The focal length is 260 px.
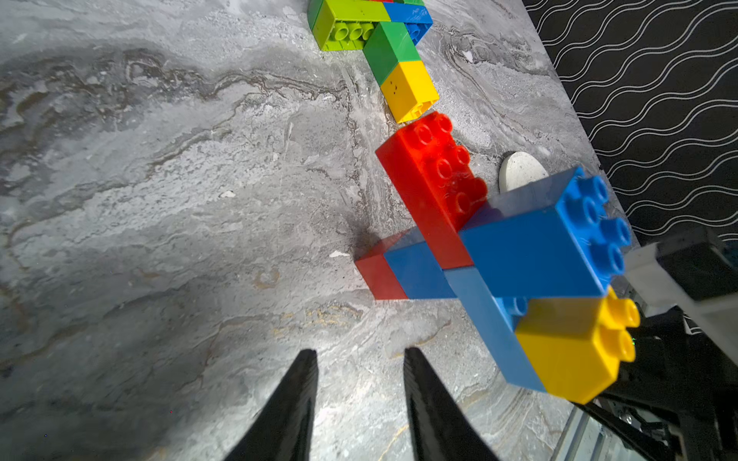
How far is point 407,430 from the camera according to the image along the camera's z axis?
0.582ft

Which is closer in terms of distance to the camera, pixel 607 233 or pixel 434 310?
pixel 607 233

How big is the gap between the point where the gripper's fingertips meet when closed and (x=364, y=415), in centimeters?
9.8

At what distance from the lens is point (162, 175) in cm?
14.5

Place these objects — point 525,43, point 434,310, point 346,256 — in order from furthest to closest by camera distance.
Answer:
point 525,43 → point 434,310 → point 346,256

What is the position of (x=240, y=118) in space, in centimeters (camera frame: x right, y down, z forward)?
(-8.4, -6.3, 17.6)

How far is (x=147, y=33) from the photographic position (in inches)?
6.30

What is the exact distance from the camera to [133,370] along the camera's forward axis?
0.120 m

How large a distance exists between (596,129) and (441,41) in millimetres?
437

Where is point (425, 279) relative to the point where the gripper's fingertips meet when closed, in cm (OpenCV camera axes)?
(3.3, -2.0, 4.2)

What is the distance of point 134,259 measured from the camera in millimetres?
130

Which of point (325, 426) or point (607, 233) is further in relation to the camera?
point (325, 426)

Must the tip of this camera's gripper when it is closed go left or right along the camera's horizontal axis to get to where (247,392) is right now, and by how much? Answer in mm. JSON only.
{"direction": "left", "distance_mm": 62}

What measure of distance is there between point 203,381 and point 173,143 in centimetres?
12.4

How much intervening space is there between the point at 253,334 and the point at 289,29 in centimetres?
22.1

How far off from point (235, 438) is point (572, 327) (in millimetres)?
162

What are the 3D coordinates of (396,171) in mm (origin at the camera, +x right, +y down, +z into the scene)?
(15, -20, 116)

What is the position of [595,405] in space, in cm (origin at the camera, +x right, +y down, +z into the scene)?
(19.0, 14.3, 21.1)

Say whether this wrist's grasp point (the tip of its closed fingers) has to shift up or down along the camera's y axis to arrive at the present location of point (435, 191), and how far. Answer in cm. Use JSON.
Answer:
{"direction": "up", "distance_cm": 6.1}

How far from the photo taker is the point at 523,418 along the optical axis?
0.768 feet

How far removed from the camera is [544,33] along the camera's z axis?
557 millimetres

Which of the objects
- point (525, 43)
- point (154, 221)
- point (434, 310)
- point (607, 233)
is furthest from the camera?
point (525, 43)

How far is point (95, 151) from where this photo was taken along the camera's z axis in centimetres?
13.3

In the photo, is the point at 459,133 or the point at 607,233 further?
the point at 459,133

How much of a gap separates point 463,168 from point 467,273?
0.044 m

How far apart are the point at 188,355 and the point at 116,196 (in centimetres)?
8.5

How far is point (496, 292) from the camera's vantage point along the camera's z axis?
10.4 cm
